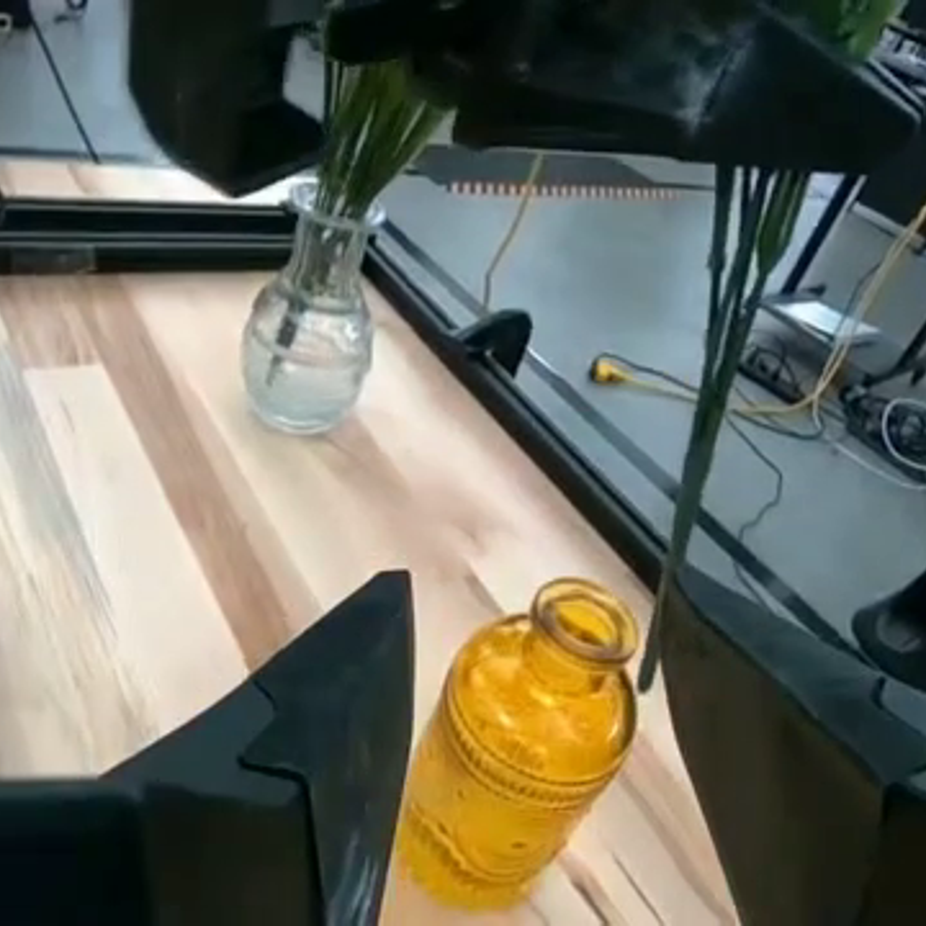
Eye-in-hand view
Operator: Tell me the gap between the fingertips and the yellow vase. I need it in cm. Tell me briefly.
Robot: 16 centimetres away.
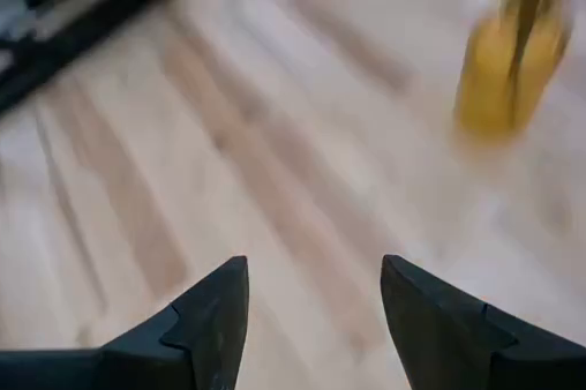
Operator: Tell me the gap between the fingertips and the blurred yellow vase near <512, 64>. I need it in cm. Tell me briefly.
Robot: 24 centimetres away.
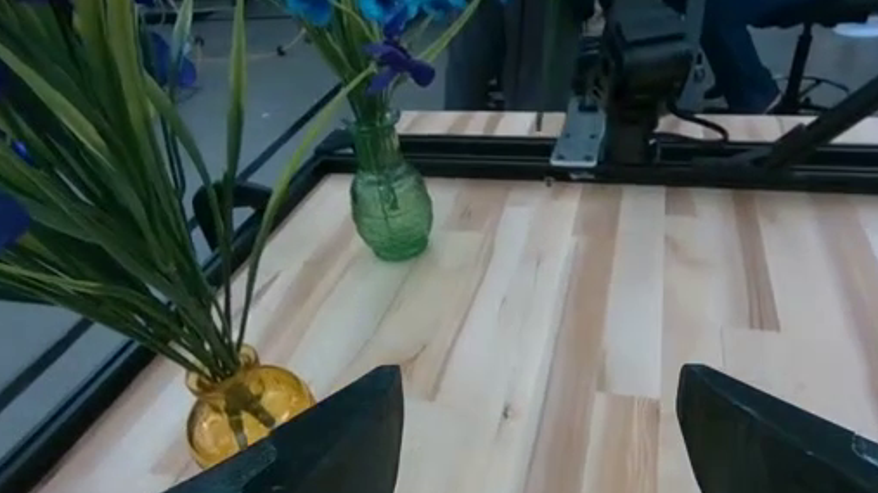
Operator: Tell me the gap between the fingertips and the yellow vase near <246, 409>. I need it in cm. Tell me briefly.
Robot: 21 centimetres away.
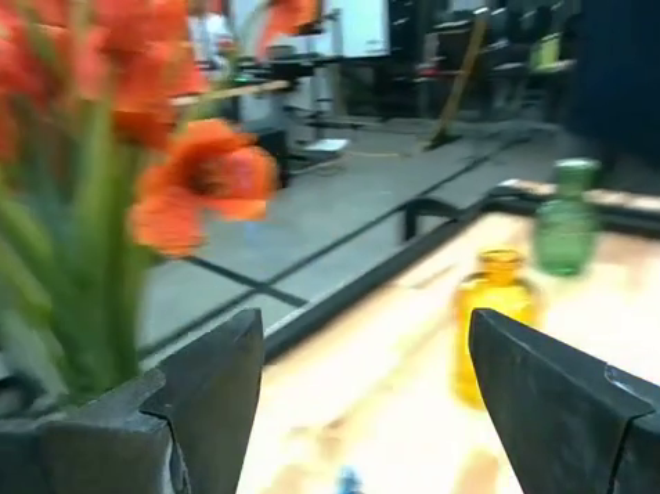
Operator: Tell me the gap between the fingertips and the orange flowers near <86, 165>. I need it in cm. Tell me briefly.
Robot: 11 centimetres away.
